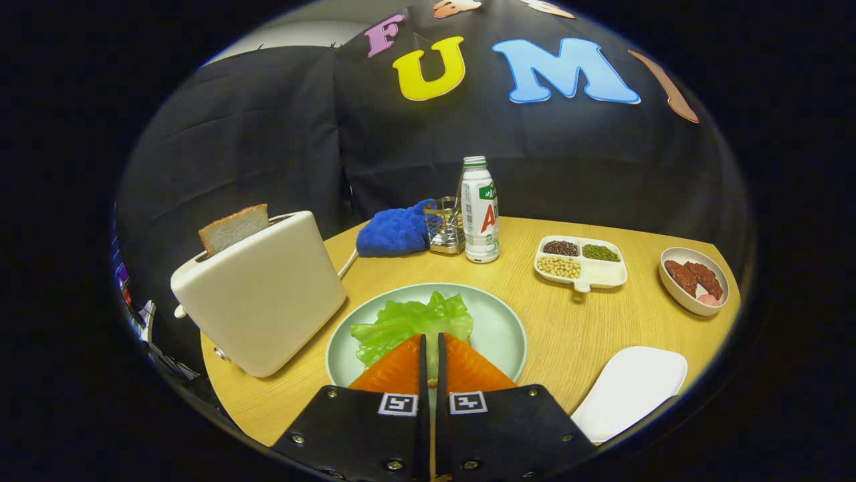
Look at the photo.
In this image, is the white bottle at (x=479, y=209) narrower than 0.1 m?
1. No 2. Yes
2
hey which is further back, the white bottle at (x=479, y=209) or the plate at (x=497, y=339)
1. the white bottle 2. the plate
1
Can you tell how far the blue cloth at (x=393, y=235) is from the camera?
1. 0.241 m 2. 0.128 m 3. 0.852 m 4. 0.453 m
4
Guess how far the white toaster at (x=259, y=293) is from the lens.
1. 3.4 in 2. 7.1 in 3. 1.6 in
2
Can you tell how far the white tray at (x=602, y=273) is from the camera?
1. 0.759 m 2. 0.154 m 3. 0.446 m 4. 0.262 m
4
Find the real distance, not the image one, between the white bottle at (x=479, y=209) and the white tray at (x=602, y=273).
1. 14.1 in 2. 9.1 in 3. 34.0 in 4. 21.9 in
2
